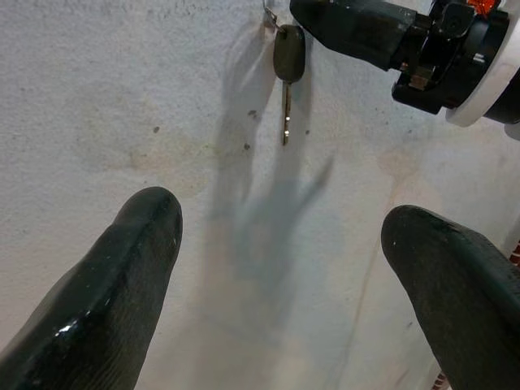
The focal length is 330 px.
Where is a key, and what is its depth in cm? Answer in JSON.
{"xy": [289, 42], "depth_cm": 22.2}
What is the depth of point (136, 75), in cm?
20.2
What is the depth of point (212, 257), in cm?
29.7
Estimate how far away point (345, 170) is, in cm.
31.5
